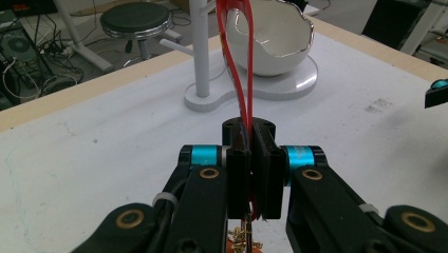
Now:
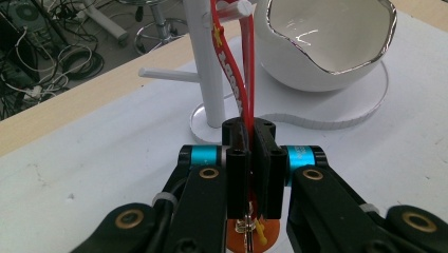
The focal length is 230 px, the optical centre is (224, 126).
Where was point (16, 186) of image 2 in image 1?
[51, 135]
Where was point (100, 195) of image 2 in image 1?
[119, 139]
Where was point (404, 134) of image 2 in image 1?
[329, 102]
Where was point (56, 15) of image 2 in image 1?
[44, 50]
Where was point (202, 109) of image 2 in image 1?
[193, 86]
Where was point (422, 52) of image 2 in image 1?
[341, 60]
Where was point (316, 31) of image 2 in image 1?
[269, 40]
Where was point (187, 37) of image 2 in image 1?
[178, 50]
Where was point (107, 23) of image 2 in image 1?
[94, 58]
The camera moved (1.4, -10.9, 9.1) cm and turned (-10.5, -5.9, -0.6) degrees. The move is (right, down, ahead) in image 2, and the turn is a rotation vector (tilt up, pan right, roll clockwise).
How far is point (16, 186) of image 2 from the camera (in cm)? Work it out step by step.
Same point in image 1: (51, 135)
Lens distortion: small
Without the rotation = (51, 135) rotated by (10.5, 5.9, 0.6) degrees = (84, 92)
Parallax in y = 92 - 186 = -94 px
Pixels from centre = 92 - 126 = -34 px
Depth = (focal length * move down - pixels from centre * move ahead) / parallax = (230 * (-10.9) - (-34) * 9.1) / (-94) = (-2507 - (-309.4)) / (-94) = -2197.6 / (-94) = 23.4 cm
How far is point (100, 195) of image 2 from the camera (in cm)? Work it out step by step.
Same point in image 1: (119, 139)
Lens distortion: small
Without the rotation = (119, 139) rotated by (10.5, 5.9, 0.6) degrees = (146, 96)
Parallax in y = 96 - 195 = -99 px
Pixels from centre = 96 - 126 = -30 px
Depth = (focal length * move down - pixels from centre * move ahead) / parallax = (230 * (-10.9) - (-30) * 9.1) / (-99) = (-2507 - (-273)) / (-99) = -2234 / (-99) = 22.6 cm
